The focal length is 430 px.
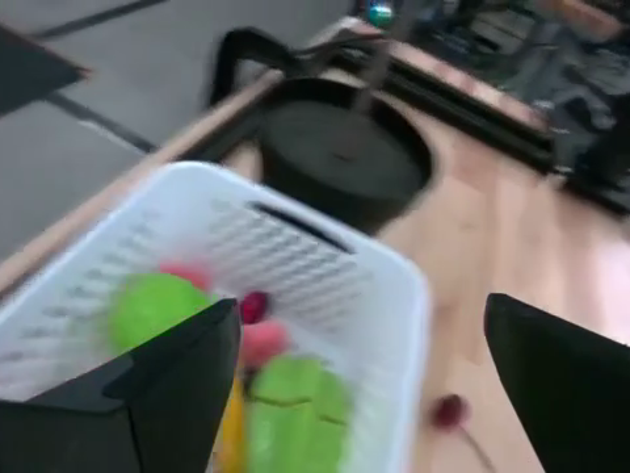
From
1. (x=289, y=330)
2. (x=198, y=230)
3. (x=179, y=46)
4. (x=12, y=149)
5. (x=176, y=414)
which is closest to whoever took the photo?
(x=176, y=414)

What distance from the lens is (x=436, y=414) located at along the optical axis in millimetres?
257

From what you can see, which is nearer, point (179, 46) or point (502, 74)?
point (179, 46)

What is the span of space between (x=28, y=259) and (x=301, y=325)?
166mm

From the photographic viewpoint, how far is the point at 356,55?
549 millimetres

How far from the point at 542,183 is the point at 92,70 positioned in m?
1.854

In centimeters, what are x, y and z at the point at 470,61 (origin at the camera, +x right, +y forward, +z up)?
(101.6, 275.4, 114.3)

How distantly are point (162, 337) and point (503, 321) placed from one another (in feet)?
0.242

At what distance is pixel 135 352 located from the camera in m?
0.075

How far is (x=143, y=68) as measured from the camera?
1896 mm

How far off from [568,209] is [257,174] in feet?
1.328

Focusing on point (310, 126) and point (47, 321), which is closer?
point (47, 321)

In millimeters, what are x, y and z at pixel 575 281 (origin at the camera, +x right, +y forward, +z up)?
(252, 404, -44)

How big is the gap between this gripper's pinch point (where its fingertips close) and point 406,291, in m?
0.114

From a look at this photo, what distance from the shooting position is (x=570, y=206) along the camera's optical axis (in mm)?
497

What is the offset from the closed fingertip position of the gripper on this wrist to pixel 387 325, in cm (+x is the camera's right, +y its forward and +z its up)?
(2.7, 11.8, -2.8)

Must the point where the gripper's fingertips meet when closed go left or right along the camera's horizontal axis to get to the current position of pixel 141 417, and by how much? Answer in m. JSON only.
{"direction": "left", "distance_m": 0.037}

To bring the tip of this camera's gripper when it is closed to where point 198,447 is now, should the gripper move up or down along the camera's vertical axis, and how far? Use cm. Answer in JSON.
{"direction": "down", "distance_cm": 2.0}

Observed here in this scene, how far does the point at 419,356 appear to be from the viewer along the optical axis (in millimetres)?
192

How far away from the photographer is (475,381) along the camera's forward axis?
0.294 metres

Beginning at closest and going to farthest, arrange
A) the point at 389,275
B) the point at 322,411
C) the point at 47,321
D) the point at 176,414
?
the point at 176,414 < the point at 47,321 < the point at 322,411 < the point at 389,275

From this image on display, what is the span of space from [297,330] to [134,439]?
0.216 meters

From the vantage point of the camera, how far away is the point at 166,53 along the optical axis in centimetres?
203.2

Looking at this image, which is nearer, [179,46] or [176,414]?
[176,414]

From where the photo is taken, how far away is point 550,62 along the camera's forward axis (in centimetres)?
271.4

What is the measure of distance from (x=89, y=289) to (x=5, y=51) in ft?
6.634

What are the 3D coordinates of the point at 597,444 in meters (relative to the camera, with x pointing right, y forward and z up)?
(0.046, 0.068, -0.034)
